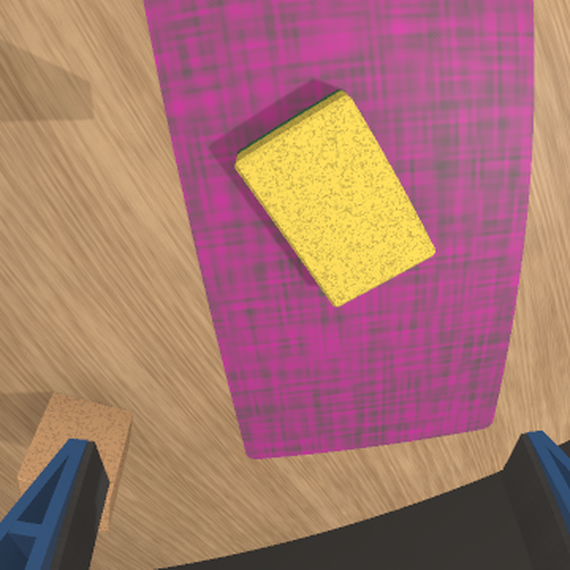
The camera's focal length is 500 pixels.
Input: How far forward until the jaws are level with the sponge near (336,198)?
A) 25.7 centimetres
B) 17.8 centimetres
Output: B) 17.8 centimetres
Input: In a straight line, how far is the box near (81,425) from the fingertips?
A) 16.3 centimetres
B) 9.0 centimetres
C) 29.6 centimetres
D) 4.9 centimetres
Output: C) 29.6 centimetres
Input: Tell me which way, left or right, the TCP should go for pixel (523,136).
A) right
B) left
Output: A) right
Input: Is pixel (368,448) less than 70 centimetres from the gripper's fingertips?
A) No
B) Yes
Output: B) Yes
